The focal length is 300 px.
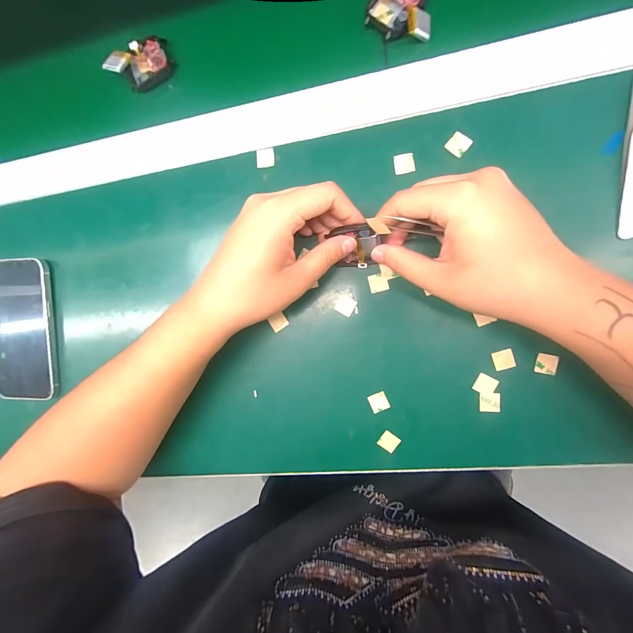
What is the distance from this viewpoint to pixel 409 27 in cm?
23.8

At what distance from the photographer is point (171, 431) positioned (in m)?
0.287

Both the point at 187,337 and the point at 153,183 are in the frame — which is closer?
the point at 187,337

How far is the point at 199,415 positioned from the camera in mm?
289

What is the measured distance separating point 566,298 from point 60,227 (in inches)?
16.85

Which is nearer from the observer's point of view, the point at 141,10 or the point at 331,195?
the point at 331,195

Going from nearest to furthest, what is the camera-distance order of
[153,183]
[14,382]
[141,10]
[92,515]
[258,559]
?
1. [258,559]
2. [92,515]
3. [153,183]
4. [14,382]
5. [141,10]

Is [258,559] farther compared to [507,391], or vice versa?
[507,391]

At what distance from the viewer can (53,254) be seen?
1.036 ft

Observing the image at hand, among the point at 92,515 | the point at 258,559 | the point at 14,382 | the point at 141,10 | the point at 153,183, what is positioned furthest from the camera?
the point at 141,10

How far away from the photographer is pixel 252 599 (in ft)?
0.563

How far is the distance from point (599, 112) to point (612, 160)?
1.48 inches

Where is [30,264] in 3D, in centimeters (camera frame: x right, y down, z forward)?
(-28.0, -5.1, 29.9)

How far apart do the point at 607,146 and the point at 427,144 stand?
0.425 feet

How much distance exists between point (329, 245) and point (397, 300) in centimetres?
7.8

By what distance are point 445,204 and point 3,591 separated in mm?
327

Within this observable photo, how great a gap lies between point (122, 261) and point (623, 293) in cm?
39.2

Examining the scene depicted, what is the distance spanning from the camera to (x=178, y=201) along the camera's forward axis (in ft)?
0.945

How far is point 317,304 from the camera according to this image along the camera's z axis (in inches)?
10.71

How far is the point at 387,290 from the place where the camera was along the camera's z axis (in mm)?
260

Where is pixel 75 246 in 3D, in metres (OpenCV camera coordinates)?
(-0.243, -0.070, 0.308)

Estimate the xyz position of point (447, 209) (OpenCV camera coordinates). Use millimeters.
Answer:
(78, -64, 181)

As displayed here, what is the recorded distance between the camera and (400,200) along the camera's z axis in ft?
0.668
